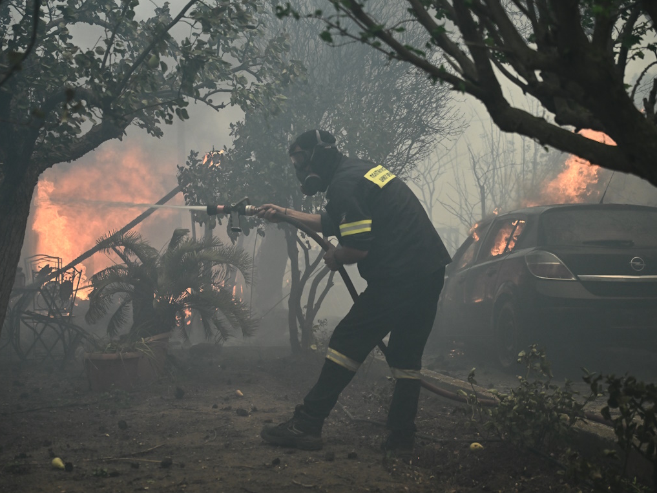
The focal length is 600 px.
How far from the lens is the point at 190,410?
562cm

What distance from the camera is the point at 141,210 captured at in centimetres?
2032

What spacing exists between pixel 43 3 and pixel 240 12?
67.1 inches

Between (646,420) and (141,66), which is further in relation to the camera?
(141,66)

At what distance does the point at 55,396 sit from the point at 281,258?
8291 mm

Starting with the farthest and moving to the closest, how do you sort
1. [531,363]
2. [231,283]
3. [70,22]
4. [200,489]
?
[231,283] → [70,22] → [531,363] → [200,489]

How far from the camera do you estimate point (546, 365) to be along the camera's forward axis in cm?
362

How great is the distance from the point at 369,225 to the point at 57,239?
1649 centimetres

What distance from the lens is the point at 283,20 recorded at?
12335mm

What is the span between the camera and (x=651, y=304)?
574 cm

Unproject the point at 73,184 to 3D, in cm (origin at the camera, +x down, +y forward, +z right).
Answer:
(-189, 1842, -777)

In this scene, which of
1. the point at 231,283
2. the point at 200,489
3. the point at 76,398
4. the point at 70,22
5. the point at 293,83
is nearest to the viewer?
the point at 200,489

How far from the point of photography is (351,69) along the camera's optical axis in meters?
10.7

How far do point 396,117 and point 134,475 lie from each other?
7.23 m

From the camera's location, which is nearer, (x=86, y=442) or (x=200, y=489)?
(x=200, y=489)

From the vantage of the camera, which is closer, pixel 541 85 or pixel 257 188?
pixel 541 85

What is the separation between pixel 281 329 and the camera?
45.6ft

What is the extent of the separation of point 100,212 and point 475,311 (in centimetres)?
1523

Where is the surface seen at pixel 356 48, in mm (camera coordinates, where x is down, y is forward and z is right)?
(-3649, 11012, 527)

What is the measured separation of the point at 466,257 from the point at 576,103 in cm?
675

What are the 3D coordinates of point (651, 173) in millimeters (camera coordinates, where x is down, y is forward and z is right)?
(-229, 1848, 1012)

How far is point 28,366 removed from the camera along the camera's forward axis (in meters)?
8.39

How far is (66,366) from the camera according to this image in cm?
849
